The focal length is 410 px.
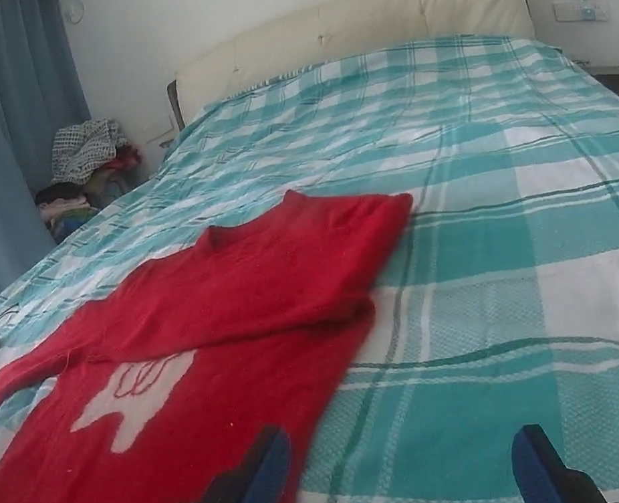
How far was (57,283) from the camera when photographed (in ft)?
2.758

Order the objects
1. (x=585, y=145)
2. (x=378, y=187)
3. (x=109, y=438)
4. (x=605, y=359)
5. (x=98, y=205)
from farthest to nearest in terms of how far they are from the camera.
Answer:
(x=98, y=205)
(x=378, y=187)
(x=585, y=145)
(x=109, y=438)
(x=605, y=359)

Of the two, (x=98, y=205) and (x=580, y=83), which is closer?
(x=580, y=83)

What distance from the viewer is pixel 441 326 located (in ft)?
0.766

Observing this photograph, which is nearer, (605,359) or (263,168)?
(605,359)

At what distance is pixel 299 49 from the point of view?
1.598 metres

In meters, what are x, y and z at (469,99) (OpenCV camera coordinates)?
(0.366, -0.384, 0.905)

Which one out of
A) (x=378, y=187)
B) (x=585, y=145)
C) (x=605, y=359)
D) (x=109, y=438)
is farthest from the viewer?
(x=378, y=187)

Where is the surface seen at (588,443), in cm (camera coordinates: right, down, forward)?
(10.8, 7.3, 12.0)

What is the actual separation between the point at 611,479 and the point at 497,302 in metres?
0.137

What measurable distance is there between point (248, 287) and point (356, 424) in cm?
18.5

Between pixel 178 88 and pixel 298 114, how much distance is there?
912 mm

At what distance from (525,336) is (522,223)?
12.3cm

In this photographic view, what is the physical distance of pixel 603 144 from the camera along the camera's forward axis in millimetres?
350

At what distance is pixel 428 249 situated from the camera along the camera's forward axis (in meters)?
0.311

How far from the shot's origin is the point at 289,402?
0.689 ft

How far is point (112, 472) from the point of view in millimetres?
211

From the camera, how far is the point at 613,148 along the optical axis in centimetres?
32.6

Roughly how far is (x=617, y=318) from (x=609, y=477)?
0.101 meters

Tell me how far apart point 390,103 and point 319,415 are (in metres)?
1.124

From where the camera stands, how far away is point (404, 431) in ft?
0.555

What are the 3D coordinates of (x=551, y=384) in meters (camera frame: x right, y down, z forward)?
(0.109, 0.058, 0.157)

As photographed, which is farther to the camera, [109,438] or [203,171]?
[203,171]
